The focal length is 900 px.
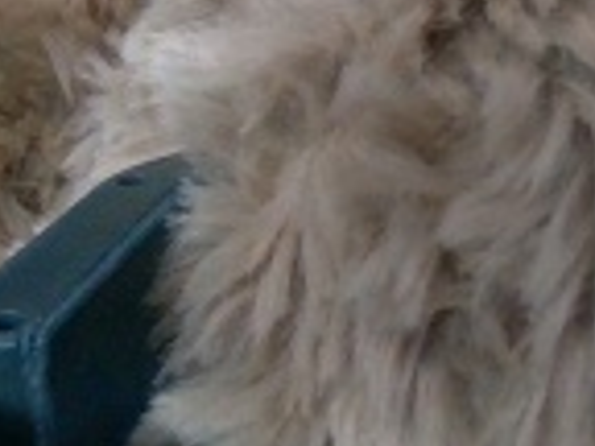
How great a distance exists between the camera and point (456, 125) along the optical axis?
0.067 meters

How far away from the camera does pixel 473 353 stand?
0.208 feet

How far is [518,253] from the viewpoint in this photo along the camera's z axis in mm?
63

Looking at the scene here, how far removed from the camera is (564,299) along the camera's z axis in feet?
0.204

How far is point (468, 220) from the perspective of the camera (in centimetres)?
6.5

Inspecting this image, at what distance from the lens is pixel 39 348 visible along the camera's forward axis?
2.65 inches
